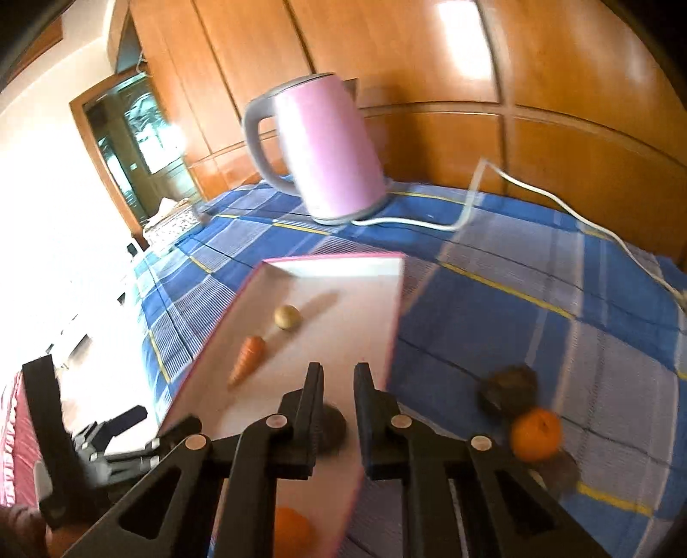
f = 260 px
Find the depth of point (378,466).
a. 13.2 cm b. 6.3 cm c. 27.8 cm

b

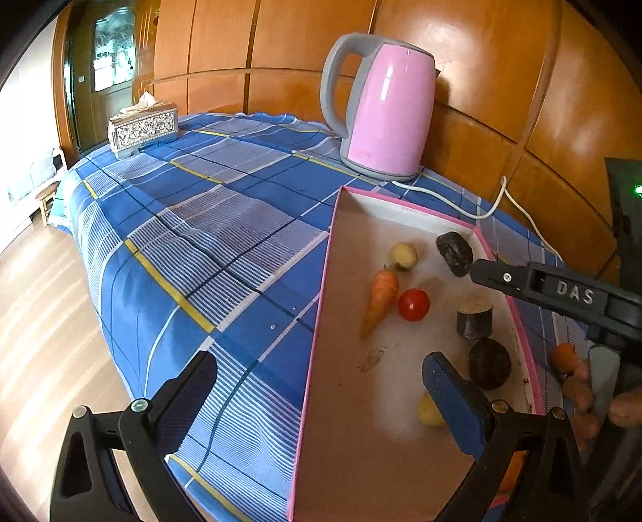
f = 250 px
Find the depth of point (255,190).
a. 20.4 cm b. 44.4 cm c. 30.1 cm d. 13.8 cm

c

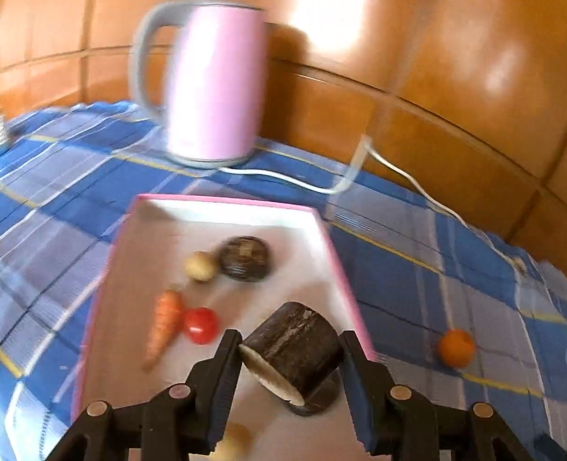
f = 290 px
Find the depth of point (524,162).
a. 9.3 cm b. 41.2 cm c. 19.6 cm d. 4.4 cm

b

